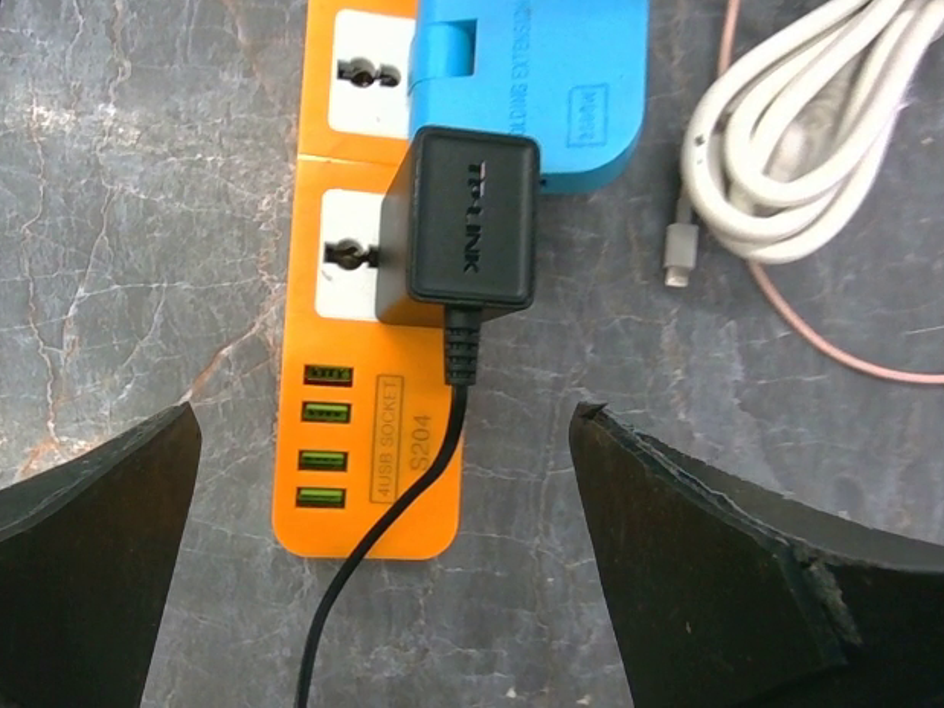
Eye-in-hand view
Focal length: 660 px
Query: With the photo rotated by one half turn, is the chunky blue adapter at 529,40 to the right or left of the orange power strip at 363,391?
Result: left
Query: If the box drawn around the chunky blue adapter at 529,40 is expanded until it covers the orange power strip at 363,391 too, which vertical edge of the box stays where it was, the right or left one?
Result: right
